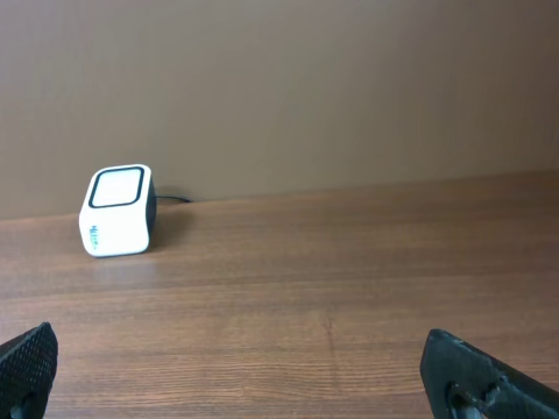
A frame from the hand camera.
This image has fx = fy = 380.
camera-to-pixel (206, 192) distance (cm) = 62.9
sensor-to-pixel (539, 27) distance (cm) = 55.9
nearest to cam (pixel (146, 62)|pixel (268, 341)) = pixel (268, 341)
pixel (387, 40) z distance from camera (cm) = 54.6
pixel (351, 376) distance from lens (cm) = 30.9
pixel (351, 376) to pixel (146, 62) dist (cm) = 48.2
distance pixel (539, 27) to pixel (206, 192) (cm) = 53.6
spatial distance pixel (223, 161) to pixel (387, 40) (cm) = 29.7
